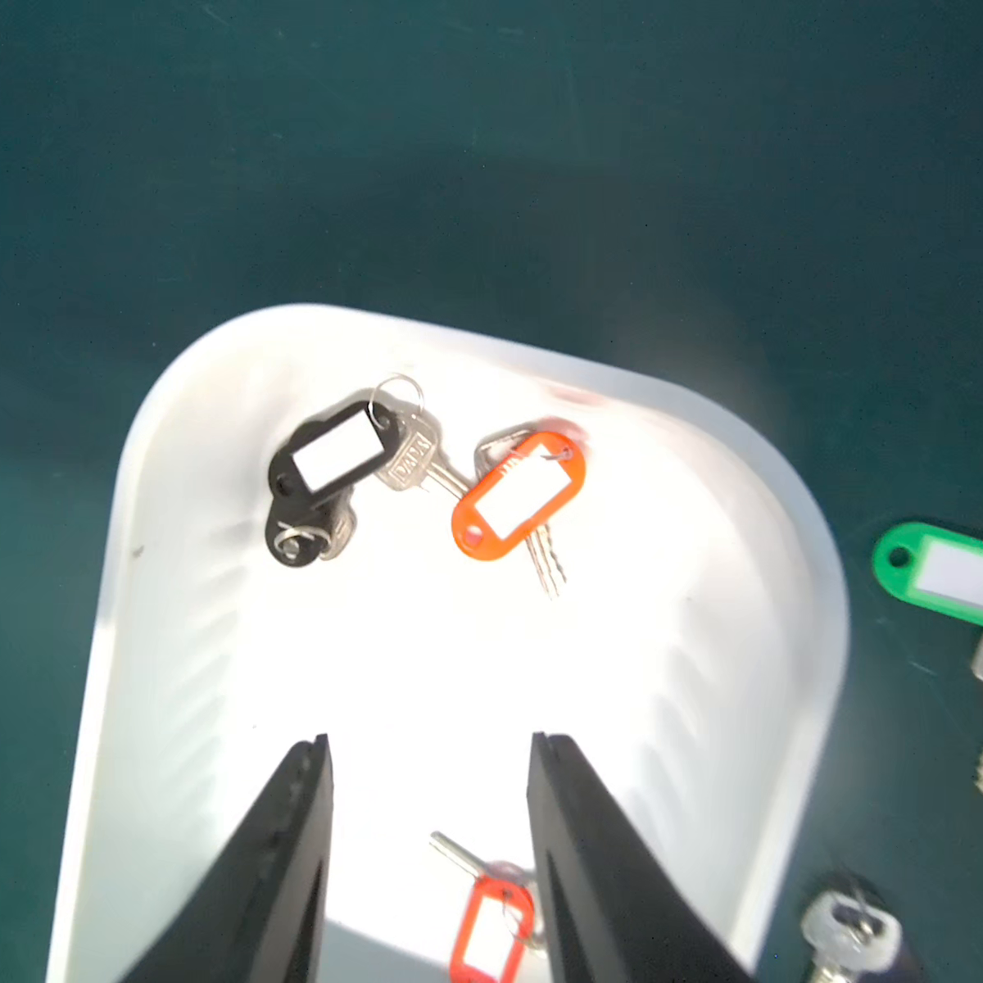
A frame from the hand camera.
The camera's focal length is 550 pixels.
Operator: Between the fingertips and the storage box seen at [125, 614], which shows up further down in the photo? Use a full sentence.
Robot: The fingertips are further down in the photo.
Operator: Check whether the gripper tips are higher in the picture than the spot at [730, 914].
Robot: Yes.
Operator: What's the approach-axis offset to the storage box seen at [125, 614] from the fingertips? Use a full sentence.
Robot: For the fingertips to be even with the storage box seen at [125, 614], the arm must advance 4.5 centimetres.
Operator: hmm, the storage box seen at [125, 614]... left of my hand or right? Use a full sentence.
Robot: The storage box seen at [125, 614] is positioned to the gripper's left.
